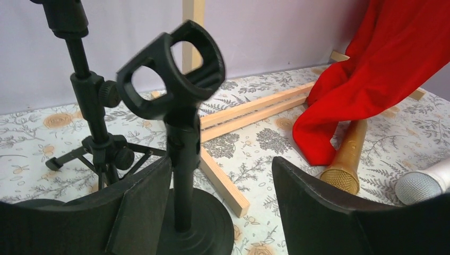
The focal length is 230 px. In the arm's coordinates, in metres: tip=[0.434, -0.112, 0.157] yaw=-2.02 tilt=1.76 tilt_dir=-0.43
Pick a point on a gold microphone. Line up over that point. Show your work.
Gold microphone: at (339, 175)
Where the gripper would land: (209, 246)
Offset right in the picture ≈ 0.158 m
Offset up in the picture ≈ 0.084 m
Picture right, in the arm's axes = (cos(yaw), sin(yaw)) = (cos(-2.02), sin(-2.02)) = (-0.434, -0.901)
Picture up, in the arm's axes = (-sin(yaw), cos(yaw)) = (0.901, -0.434)
Move = offset right × picture right + offset up × picture up = 0.158 × (-0.434, -0.901) + 0.084 × (0.901, -0.434) = (0.007, -0.179) m
New position = tip + move = (0.434, -0.112) + (0.007, -0.179) = (0.441, -0.291) m
Length of the move = √(0.007² + (-0.179)²) = 0.179 m
Already lined up (within 0.02 m)? 0.179 ≥ 0.02, so no
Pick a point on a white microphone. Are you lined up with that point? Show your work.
White microphone: at (422, 184)
Where the gripper would land: (209, 246)
Offset right in the picture ≈ 0.272 m
Offset up in the picture ≈ 0.081 m
Picture right, in the arm's axes = (cos(yaw), sin(yaw)) = (cos(-2.02), sin(-2.02)) = (-0.434, -0.901)
Picture up, in the arm's axes = (-sin(yaw), cos(yaw)) = (0.901, -0.434)
Move = offset right × picture right + offset up × picture up = 0.272 × (-0.434, -0.901) + 0.081 × (0.901, -0.434) = (-0.045, -0.280) m
New position = tip + move = (0.434, -0.112) + (-0.045, -0.280) = (0.389, -0.392) m
Length of the move = √((-0.045)² + (-0.280)²) = 0.284 m
Lined up (within 0.02 m)? 0.284 ≥ 0.02, so no
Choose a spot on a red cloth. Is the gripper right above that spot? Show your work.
Red cloth: at (397, 51)
Where the gripper would land: (209, 246)
Offset right in the picture ≈ 0.285 m
Offset up in the picture ≈ 0.266 m
Picture right, in the arm's axes = (cos(yaw), sin(yaw)) = (cos(-2.02), sin(-2.02)) = (-0.434, -0.901)
Picture up, in the arm's axes = (-sin(yaw), cos(yaw)) = (0.901, -0.434)
Move = offset right × picture right + offset up × picture up = 0.285 × (-0.434, -0.901) + 0.266 × (0.901, -0.434) = (0.116, -0.372) m
New position = tip + move = (0.434, -0.112) + (0.116, -0.372) = (0.550, -0.484) m
Length of the move = √(0.116² + (-0.372)²) = 0.390 m
Lined up (within 0.02 m)? 0.390 ≥ 0.02, so no
